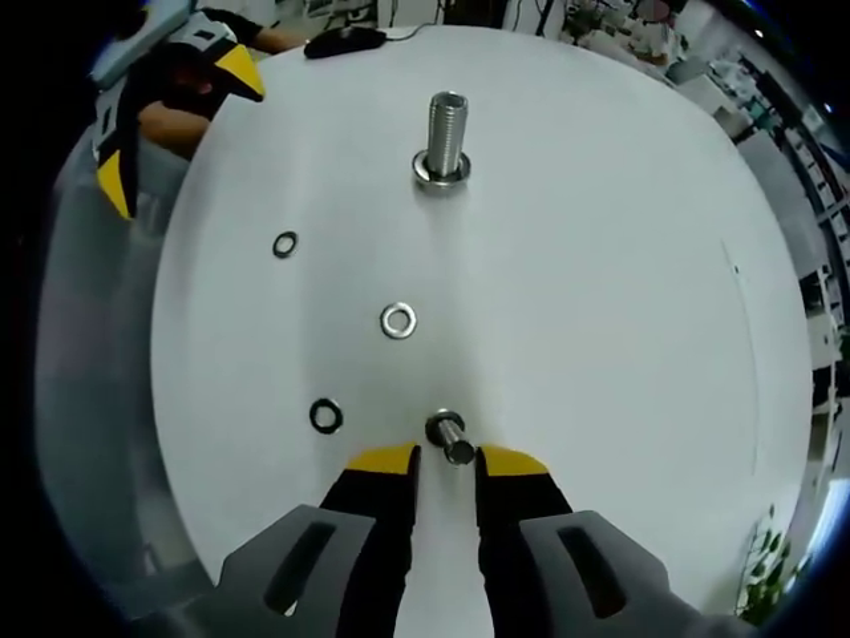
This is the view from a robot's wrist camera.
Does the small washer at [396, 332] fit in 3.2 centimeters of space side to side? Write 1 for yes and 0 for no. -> 1
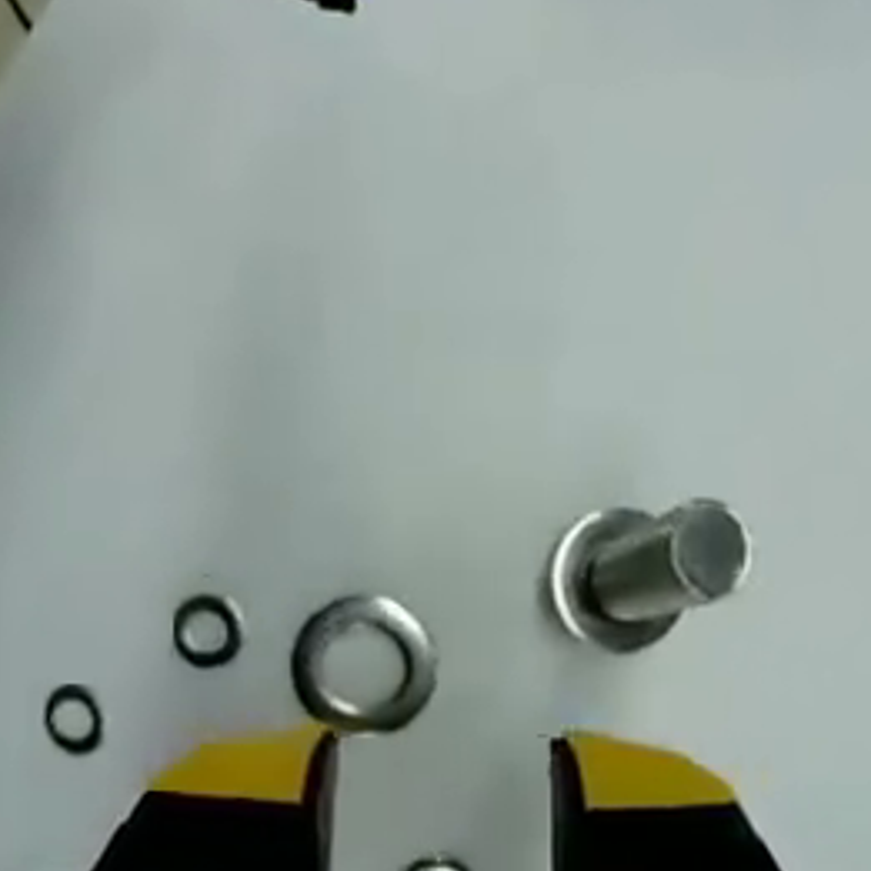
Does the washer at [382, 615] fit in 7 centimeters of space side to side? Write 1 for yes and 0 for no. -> 1
